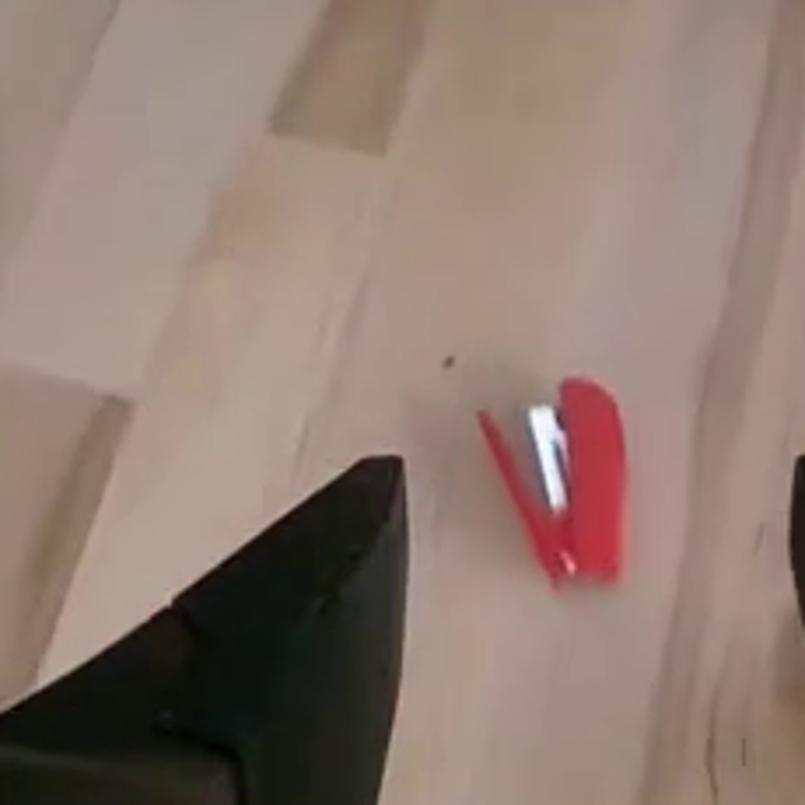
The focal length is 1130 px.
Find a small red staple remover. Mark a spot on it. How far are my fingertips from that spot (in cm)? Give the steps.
Where the fingertips would meet: at (611, 496), depth ≈ 10.9 cm
Small red staple remover: at (575, 502), depth ≈ 22.8 cm
Forward = object depth − fingertip depth = 22.8 − 10.9 = 11.9 cm
Right of the fingertips ≈ 0.4 cm
Down from the fingertips ≈ 2.1 cm
Total distance = √(forward² + right² + down²) = √(11.9² + 0.4² + 2.1²) = 12.1 cm
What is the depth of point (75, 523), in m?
0.252
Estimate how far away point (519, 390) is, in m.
0.251
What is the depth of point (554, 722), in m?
0.227
